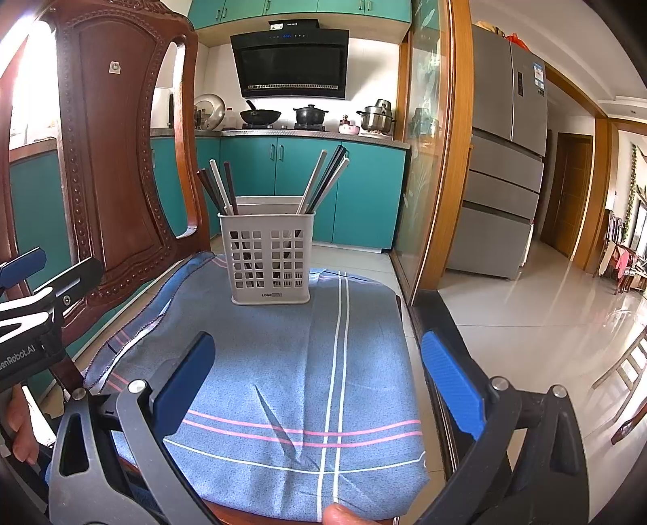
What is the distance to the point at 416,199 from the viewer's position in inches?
50.30

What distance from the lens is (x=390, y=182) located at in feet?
5.048

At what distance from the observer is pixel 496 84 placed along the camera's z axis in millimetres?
983

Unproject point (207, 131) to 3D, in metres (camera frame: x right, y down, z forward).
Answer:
(-0.718, -0.830, 1.307)

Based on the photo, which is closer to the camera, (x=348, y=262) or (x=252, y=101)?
(x=348, y=262)

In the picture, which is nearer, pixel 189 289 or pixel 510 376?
pixel 189 289

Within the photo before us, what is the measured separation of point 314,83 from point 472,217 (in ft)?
5.132

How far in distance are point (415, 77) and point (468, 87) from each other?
612 mm

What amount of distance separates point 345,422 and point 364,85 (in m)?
2.223

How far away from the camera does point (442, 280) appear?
59.16 inches

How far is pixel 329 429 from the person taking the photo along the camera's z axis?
0.695 ft

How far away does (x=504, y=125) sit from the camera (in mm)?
1097

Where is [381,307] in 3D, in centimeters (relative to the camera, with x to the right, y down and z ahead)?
(10.2, 7.6, 40.5)

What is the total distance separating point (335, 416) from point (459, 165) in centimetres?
122.8

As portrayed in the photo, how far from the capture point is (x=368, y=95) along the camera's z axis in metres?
1.705

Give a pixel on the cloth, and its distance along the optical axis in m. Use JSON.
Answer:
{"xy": [283, 384], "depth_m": 0.264}

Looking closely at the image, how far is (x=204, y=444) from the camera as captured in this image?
175mm

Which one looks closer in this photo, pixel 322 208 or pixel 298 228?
pixel 298 228
